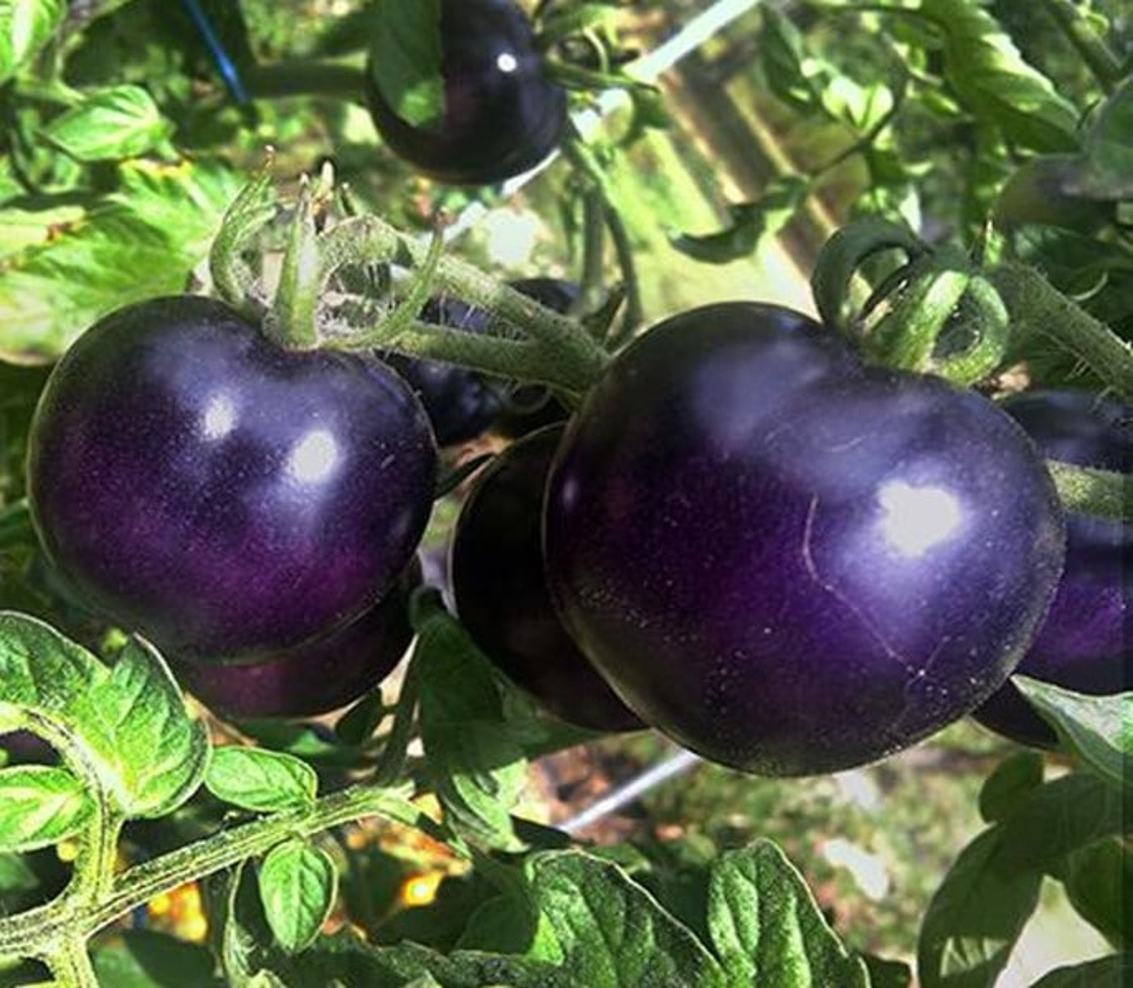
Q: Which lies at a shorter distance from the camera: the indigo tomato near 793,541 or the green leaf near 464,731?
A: the indigo tomato
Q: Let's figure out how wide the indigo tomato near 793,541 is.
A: 5.0 centimeters
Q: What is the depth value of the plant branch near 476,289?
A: 28.7 centimeters
